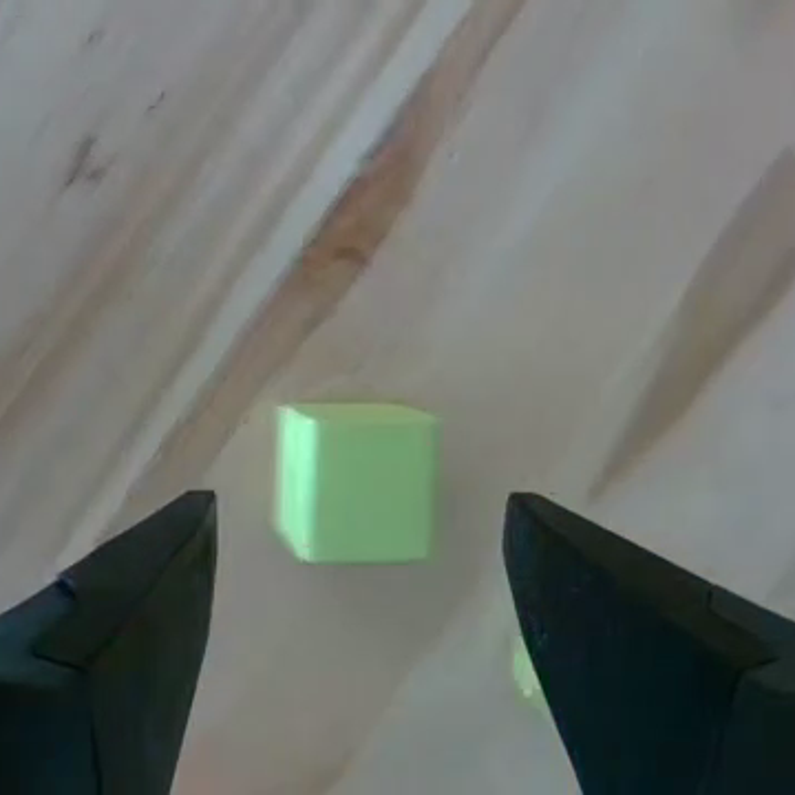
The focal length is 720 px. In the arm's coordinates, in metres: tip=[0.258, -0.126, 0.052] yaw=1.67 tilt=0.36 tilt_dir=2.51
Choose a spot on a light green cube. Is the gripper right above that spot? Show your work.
Light green cube: at (350, 528)
Going straight down, the gripper lands at: (307, 479)
Offset right in the picture ≈ 0.009 m
Offset up in the picture ≈ -0.011 m
Picture right, in the arm's axes = (cos(yaw), sin(yaw)) = (cos(1.67), sin(1.67)) = (-0.099, 0.995)
Picture up, in the arm's axes = (-sin(yaw), cos(yaw)) = (-0.995, -0.099)
Move = offset right × picture right + offset up × picture up = 0.009 × (-0.099, 0.995) + (-0.011) × (-0.995, -0.099) = (0.010, 0.010) m
Target = tip + move = (0.258, -0.126) + (0.010, 0.010) = (0.268, -0.116) m
Distance to move = √(0.010² + 0.010²) = 0.014 m
Lined up (within 0.02 m)? 0.014 < 0.02, so yes
